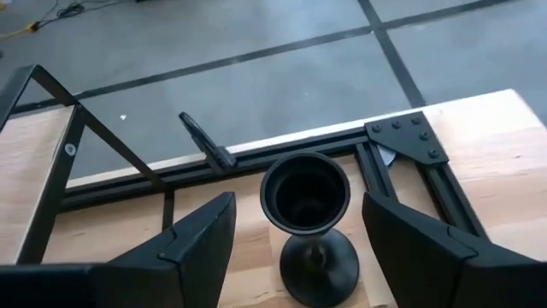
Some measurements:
- Estimate the camera's range to the spot at (365, 108).
- 1.38 m.
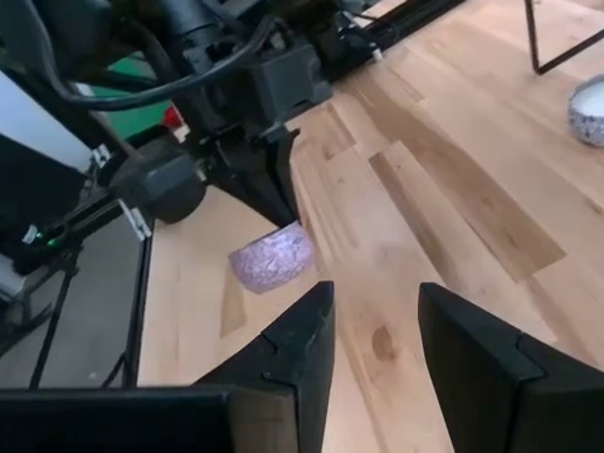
- Estimate the camera's range to the spot at (506, 61).
- 0.46 m.
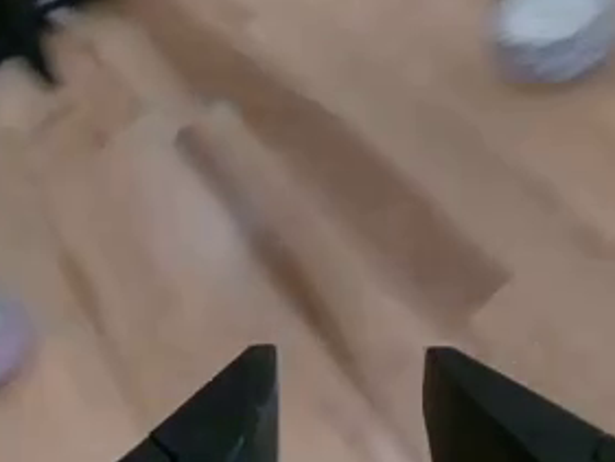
- Estimate the camera's range to the spot at (136, 436).
- 0.35 m.
